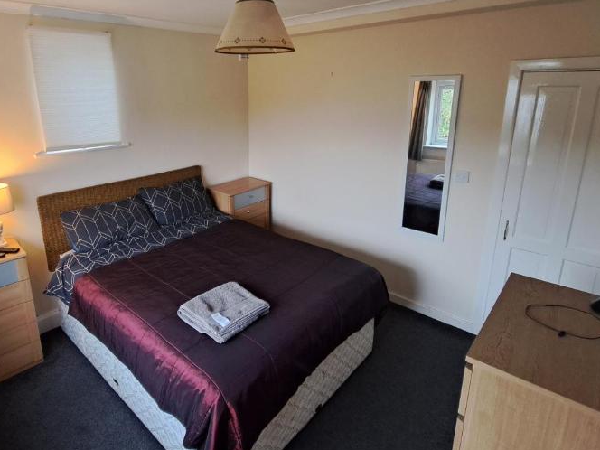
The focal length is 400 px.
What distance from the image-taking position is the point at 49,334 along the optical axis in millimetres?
2935

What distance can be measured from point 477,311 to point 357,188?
1293 millimetres

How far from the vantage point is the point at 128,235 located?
118 inches

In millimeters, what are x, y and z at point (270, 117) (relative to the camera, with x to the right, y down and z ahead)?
(-316, -1124, 3967)

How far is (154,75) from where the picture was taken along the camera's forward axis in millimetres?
3207

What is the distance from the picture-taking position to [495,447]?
5.28 feet

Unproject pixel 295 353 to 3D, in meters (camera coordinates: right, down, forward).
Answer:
(-0.03, 0.62, 2.06)

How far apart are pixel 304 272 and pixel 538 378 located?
1.40m

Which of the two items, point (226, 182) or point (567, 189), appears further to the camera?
point (226, 182)

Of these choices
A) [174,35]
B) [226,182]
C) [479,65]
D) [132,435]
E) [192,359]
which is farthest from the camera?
[226,182]

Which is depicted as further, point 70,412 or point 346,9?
point 346,9

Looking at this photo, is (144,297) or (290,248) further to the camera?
(290,248)

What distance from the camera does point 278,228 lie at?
430 cm

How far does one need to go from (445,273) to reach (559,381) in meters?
1.76

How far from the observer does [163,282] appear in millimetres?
2462

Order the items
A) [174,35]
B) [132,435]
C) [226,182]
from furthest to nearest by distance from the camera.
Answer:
[226,182] > [174,35] > [132,435]

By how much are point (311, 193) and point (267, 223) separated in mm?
671

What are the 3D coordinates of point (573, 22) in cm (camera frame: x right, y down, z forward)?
(156, -118, 232)

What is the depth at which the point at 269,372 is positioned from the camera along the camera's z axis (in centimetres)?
191

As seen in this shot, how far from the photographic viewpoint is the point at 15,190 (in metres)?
2.60

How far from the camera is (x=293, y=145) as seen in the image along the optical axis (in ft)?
12.7

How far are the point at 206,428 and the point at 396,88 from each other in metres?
2.57

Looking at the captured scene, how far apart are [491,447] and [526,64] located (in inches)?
83.3
